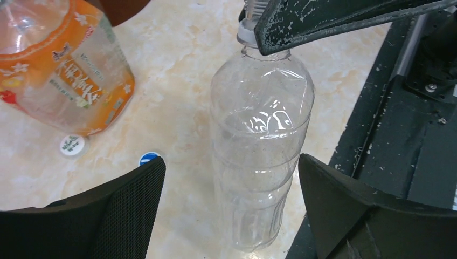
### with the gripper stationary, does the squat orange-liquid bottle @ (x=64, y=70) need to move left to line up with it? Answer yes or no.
No.

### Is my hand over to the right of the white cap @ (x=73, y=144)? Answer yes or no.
Yes.

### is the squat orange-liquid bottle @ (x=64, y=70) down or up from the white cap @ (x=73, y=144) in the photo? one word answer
Up.

